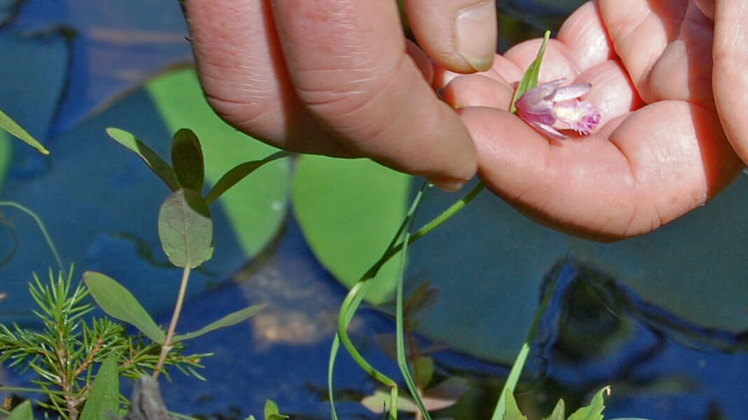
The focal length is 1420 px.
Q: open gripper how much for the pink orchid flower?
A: 0.014 m.
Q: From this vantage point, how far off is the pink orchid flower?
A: 0.345 m.
